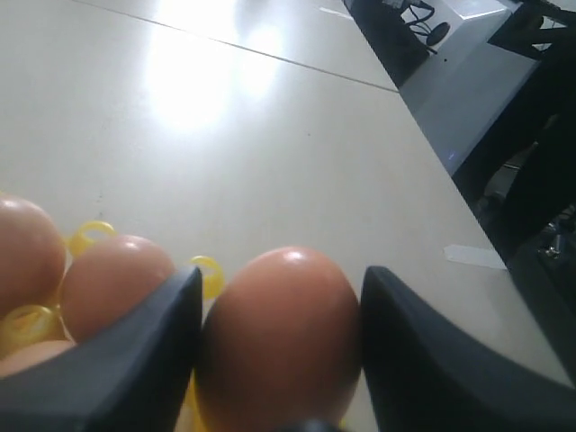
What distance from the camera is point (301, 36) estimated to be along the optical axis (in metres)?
0.670

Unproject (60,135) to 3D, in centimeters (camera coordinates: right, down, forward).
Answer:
(-15.8, -4.2, 31.3)

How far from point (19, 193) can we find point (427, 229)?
0.297 m

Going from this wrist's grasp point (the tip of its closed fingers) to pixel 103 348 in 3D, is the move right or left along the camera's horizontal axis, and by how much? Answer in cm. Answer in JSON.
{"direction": "left", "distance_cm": 3.1}

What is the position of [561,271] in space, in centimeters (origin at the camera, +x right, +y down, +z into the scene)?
(19.8, 5.4, 32.2)

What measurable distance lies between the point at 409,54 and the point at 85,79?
0.928 metres

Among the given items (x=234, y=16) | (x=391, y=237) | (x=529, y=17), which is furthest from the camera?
(x=529, y=17)

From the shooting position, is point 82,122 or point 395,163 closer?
point 82,122

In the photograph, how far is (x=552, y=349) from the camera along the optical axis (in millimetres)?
307

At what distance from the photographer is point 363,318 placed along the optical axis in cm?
11.5

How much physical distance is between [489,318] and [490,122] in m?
1.056

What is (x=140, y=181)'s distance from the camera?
11.90 inches

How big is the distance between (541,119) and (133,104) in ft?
3.858

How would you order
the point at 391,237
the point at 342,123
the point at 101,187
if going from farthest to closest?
the point at 342,123, the point at 391,237, the point at 101,187

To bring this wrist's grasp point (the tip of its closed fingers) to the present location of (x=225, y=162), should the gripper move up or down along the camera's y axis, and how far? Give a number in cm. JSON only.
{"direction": "up", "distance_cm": 5.8}

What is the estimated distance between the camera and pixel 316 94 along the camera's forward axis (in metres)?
0.517

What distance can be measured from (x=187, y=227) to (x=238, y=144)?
0.383 ft

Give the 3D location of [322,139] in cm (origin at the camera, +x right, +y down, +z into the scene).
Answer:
(3.6, -5.5, 43.4)

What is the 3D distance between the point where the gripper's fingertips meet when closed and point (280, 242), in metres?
0.181

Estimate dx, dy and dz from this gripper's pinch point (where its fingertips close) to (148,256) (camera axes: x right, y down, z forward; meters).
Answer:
(-0.054, -0.009, 0.050)

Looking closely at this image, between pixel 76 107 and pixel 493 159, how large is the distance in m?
1.228

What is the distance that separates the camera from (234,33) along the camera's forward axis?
0.583m

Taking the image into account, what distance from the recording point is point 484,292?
0.332 metres

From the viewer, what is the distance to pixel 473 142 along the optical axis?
1.280 metres

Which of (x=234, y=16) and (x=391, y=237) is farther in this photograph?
(x=234, y=16)

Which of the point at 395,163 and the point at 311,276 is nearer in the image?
the point at 311,276

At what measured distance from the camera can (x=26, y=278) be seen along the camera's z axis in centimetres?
15.8
